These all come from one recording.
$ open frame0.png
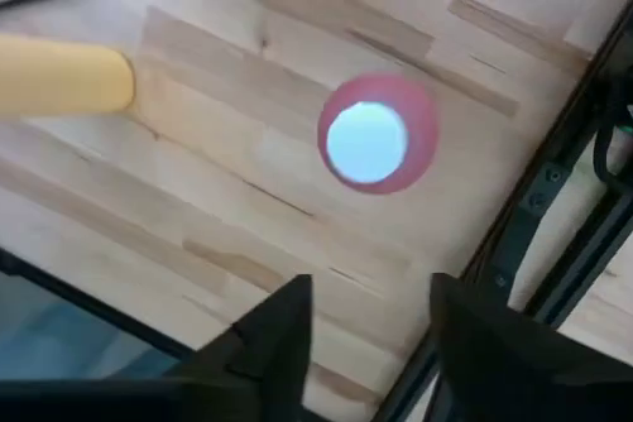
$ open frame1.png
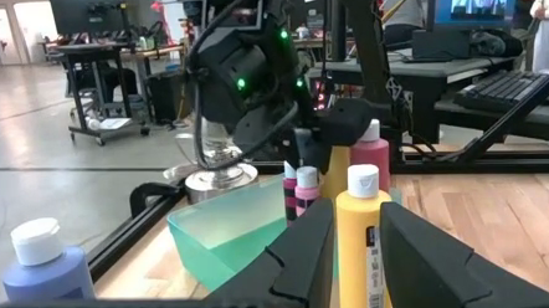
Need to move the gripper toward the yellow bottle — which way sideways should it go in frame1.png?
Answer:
Right.
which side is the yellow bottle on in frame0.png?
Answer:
Left.
